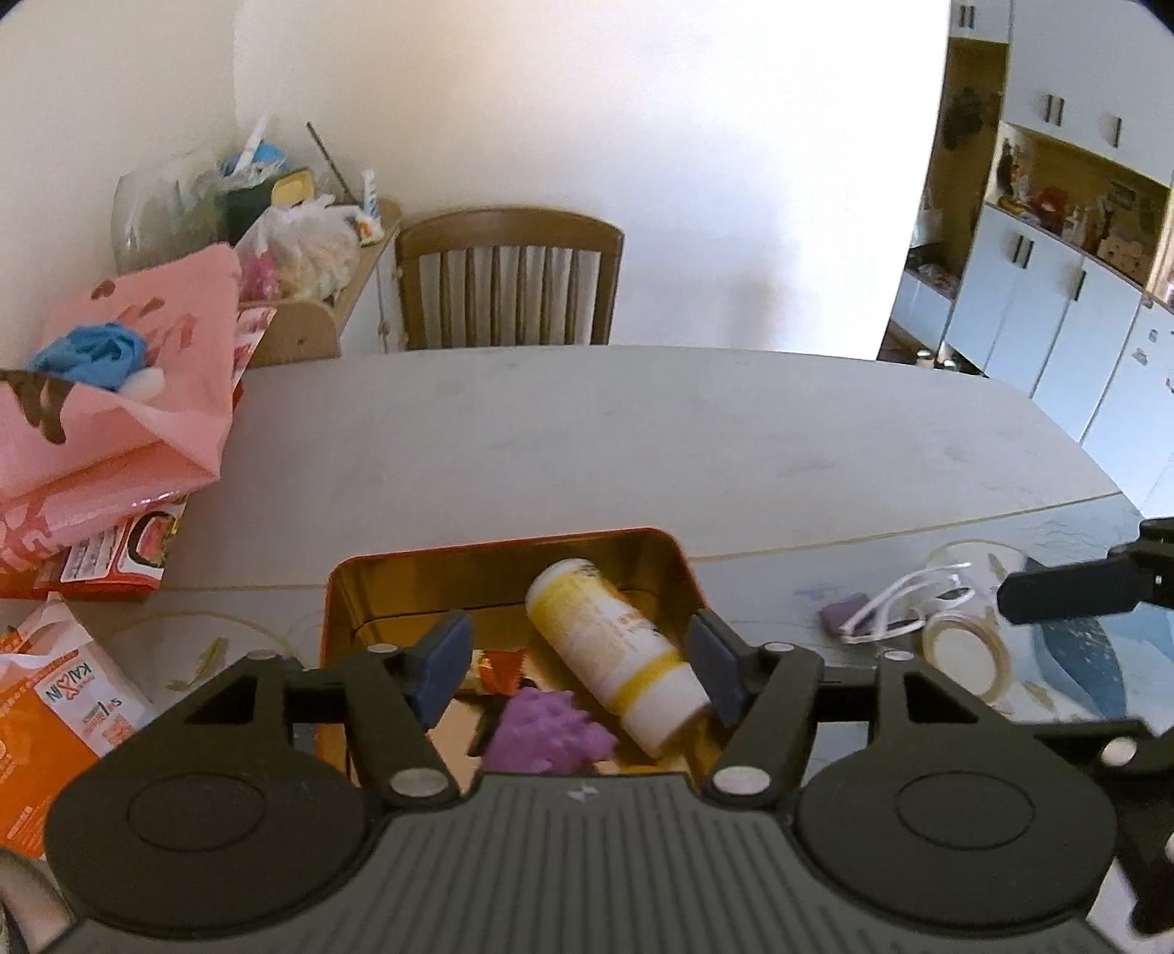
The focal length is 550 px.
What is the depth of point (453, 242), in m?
0.98
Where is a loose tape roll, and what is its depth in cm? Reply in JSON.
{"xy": [965, 650], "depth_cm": 28.1}
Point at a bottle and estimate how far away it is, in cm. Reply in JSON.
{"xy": [624, 654], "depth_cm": 24.1}
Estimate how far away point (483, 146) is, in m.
0.93
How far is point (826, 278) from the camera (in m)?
1.24
